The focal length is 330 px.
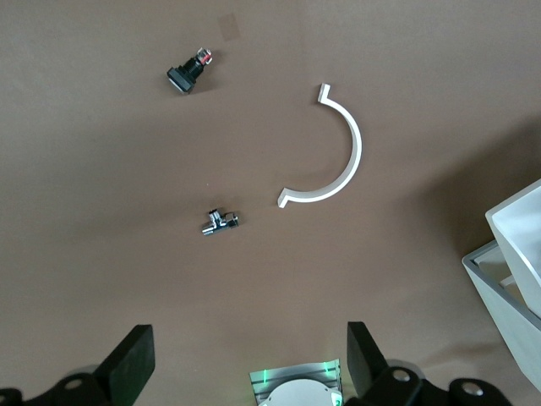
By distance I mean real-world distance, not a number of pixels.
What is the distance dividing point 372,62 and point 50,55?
437 mm

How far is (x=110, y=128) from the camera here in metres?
0.474

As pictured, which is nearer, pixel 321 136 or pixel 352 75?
pixel 352 75

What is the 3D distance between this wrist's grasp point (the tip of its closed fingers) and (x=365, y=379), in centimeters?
6.3

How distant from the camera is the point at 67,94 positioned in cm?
45.3

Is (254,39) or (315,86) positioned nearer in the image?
(254,39)

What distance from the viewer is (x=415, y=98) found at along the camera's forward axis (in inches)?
19.01

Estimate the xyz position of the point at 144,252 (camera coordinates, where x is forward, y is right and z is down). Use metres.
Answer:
(0.560, -0.220, 0.078)

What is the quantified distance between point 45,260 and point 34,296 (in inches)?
3.30

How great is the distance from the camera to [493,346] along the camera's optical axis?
701 mm

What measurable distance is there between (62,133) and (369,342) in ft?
1.686

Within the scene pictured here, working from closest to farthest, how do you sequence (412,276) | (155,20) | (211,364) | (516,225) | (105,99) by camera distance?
(516,225), (155,20), (105,99), (412,276), (211,364)

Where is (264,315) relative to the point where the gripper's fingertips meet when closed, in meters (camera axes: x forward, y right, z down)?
(0.466, -0.007, 0.146)

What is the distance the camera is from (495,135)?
1.682 ft

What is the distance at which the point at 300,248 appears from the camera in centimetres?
57.5

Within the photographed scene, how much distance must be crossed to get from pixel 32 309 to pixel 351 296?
23.26 inches

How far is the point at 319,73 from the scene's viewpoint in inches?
18.15

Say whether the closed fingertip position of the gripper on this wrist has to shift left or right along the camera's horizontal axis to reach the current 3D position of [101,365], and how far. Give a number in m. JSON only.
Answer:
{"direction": "left", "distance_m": 0.051}

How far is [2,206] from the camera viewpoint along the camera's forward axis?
0.513 metres

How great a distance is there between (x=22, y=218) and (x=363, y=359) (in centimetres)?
59.5

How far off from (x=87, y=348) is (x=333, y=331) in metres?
0.489

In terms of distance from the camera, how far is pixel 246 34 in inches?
17.18

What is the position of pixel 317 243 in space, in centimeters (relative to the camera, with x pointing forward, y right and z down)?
(57.3, 7.7, 6.4)

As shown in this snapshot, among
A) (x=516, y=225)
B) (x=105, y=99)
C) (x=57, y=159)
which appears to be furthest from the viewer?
(x=57, y=159)

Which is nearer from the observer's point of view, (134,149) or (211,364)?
(134,149)

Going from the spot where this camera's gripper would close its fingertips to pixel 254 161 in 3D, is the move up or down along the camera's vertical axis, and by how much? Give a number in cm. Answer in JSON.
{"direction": "up", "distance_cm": 13.1}

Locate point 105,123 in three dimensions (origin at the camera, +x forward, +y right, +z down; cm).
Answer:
(47.2, -24.3, -12.0)
